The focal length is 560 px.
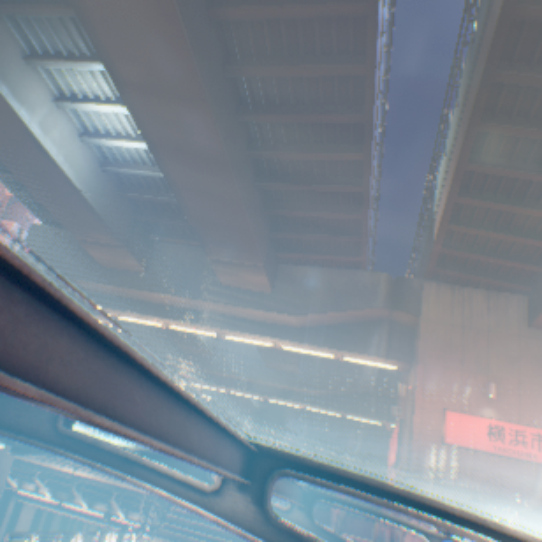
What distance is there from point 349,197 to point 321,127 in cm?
389

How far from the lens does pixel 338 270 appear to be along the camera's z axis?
2260cm

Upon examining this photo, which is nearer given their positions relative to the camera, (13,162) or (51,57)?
(51,57)

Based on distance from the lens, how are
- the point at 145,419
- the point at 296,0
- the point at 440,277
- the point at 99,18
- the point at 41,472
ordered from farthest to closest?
the point at 41,472
the point at 440,277
the point at 296,0
the point at 99,18
the point at 145,419

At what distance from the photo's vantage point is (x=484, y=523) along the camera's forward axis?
17.7ft

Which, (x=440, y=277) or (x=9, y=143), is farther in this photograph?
(x=440, y=277)

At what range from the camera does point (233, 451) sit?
511 centimetres

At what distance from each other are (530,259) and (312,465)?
15.8 metres

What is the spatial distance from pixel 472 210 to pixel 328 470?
535 inches

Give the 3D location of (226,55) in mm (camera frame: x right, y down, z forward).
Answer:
(-1065, -5067, 12496)

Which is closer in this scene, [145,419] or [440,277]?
[145,419]

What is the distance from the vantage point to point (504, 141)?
14.2 meters

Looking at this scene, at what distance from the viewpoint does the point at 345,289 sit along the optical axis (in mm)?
22267

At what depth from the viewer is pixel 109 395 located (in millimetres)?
2461

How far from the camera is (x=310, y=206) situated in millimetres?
18889

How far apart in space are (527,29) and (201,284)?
50.8 ft

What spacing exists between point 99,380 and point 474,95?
40.1 feet

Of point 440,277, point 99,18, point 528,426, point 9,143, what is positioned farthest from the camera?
point 440,277

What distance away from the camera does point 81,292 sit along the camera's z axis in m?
25.1

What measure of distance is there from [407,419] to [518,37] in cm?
1498

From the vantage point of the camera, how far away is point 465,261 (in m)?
20.7

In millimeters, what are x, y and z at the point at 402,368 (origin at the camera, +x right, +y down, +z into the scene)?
(5082, 3641, 23561)

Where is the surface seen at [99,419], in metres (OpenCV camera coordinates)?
(-0.66, 0.55, 2.21)
